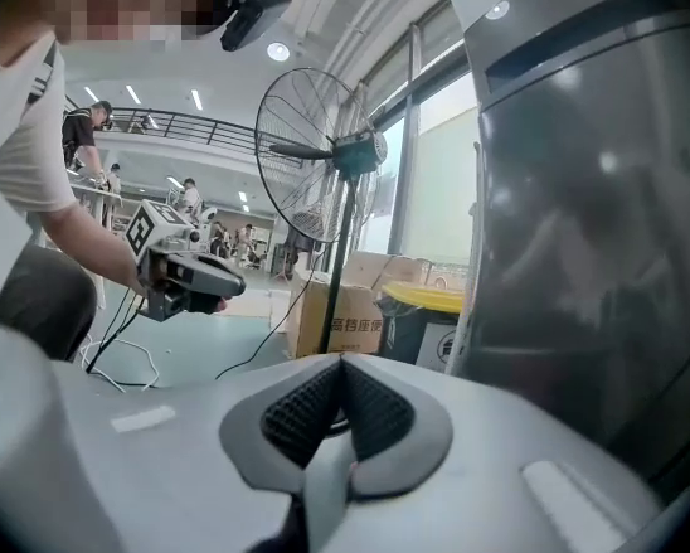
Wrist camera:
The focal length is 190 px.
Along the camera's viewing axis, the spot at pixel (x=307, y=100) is 52 centimetres out.
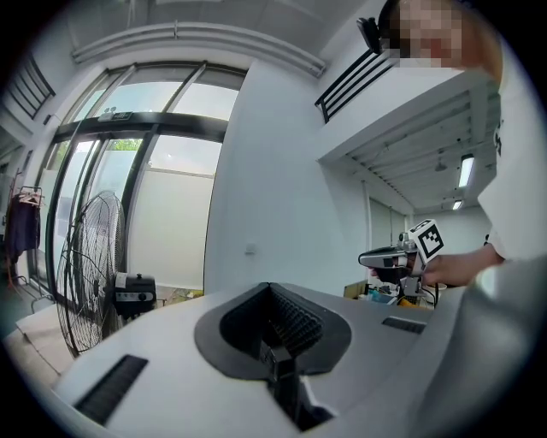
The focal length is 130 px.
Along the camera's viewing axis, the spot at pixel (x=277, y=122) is 134 centimetres out.
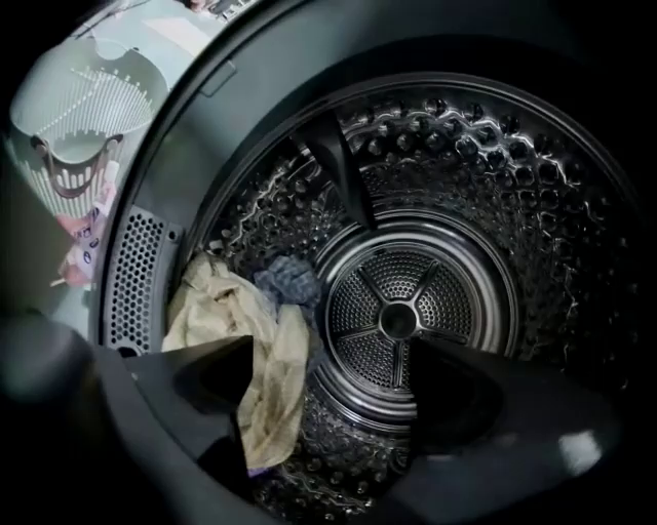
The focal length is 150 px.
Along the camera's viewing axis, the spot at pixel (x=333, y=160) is 24 centimetres out.
